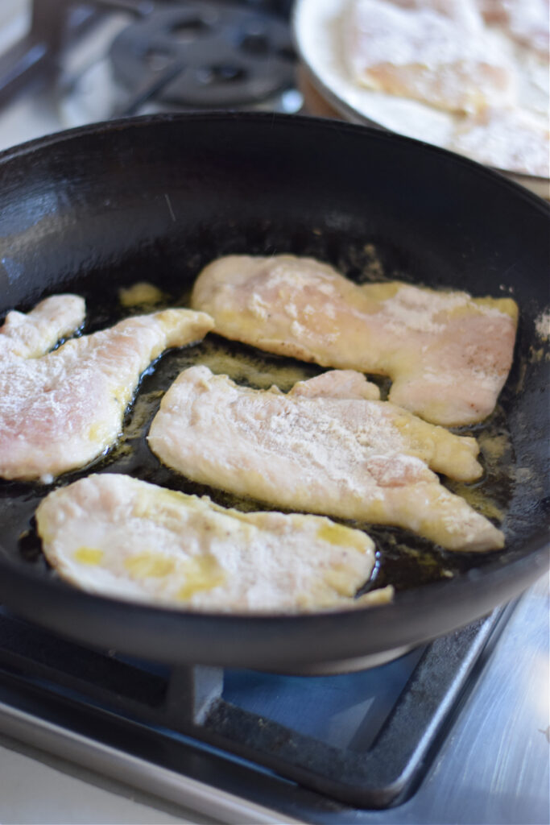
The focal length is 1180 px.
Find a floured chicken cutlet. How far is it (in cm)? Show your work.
Location: (321, 455)
Edges: (159, 413), (502, 535)
Size in pixels = √((502 − 159)² + (535 − 413)²) = 364 px
True size ≈ 13.0 cm
Distance from the camera = focal length × true size / size in pixels = 1180 × 13.0 / 364 = 42.1 cm
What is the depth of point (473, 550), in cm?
39.5
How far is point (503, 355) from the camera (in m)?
0.460
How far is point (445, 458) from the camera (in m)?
0.423
